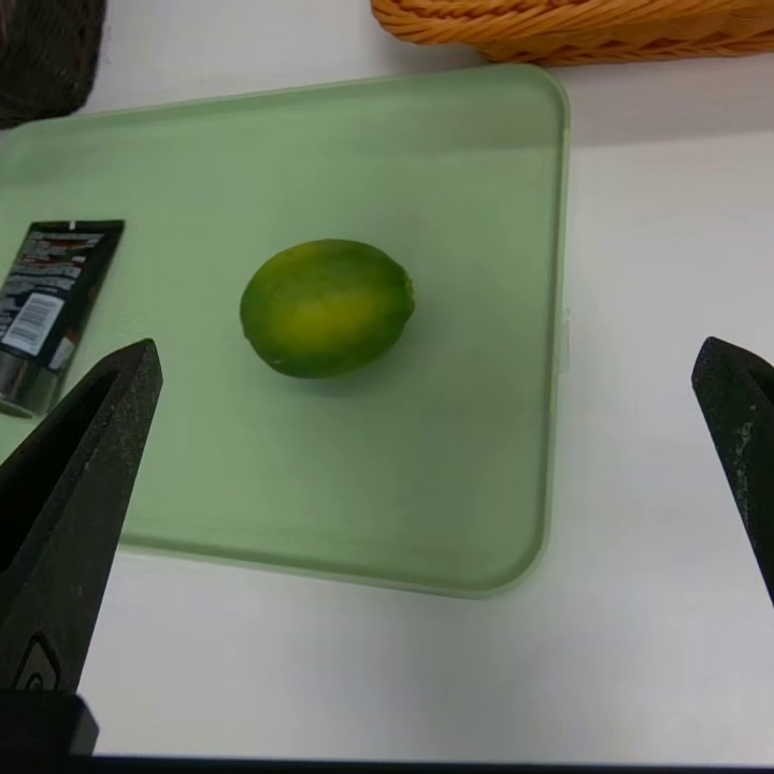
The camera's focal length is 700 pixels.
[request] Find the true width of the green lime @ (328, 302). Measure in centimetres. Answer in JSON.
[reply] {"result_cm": 8.2}
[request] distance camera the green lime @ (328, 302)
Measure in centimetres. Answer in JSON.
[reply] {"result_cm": 31.1}
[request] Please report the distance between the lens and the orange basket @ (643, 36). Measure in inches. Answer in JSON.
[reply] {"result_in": 12.7}
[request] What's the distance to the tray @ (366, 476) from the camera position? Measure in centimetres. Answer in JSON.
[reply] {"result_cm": 35.4}
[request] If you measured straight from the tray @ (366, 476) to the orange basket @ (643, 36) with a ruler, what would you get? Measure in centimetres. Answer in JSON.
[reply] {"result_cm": 24.7}
